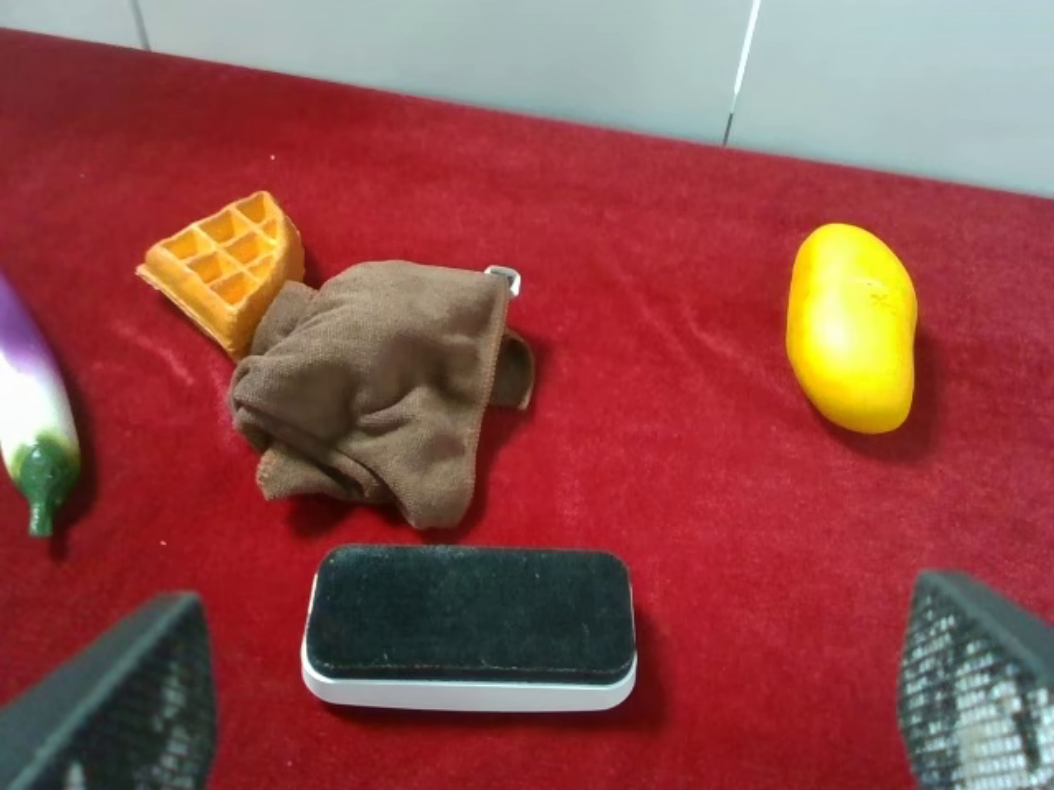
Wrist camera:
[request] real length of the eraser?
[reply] 0.114 m
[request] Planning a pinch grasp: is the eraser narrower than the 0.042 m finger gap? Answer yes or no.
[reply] no
